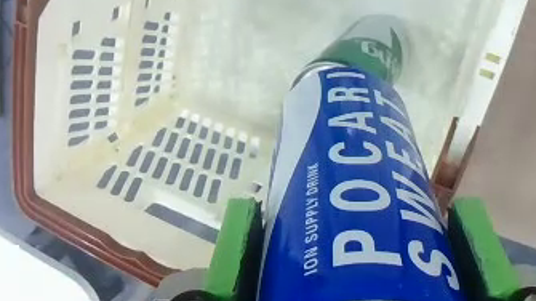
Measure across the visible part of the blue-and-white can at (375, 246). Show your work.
True span ≈ 4.2 cm
Endpoints: (266, 242), (450, 249)
Span in pixels = sqrt((450 - 266)^2 + (249 - 242)^2) = 184 px
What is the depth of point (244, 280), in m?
0.115
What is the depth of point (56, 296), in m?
0.699
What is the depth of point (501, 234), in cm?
47.3
